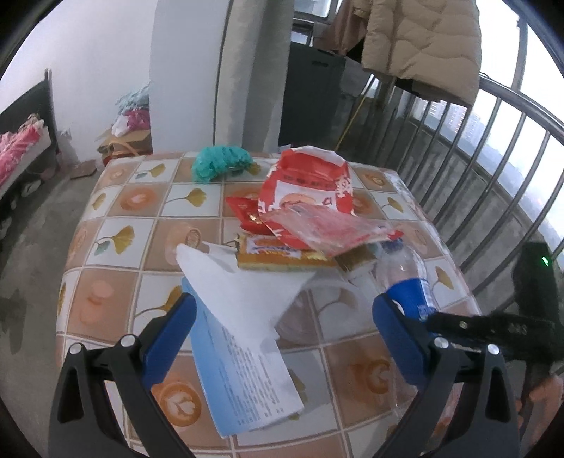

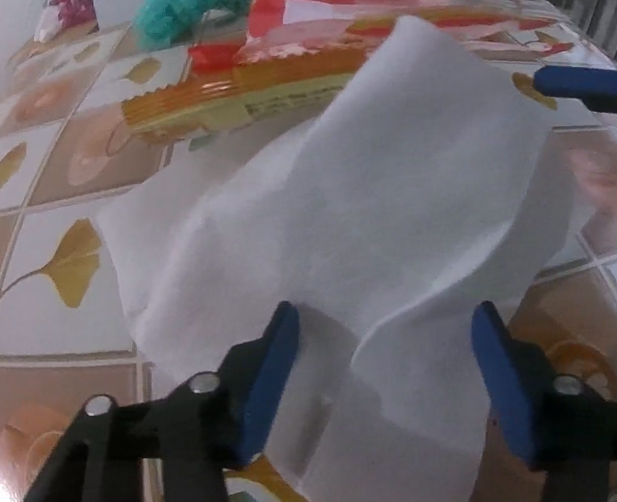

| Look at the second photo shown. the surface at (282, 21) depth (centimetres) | 22.7 |
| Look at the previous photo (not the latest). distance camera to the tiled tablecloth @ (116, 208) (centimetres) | 28.1 |
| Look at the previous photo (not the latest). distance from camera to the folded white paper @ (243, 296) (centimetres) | 16.2 |
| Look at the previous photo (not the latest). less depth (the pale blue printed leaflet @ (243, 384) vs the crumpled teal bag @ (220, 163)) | pale blue printed leaflet |
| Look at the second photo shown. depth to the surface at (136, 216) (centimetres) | 17.1 |
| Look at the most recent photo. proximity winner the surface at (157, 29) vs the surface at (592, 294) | surface at (592, 294) |
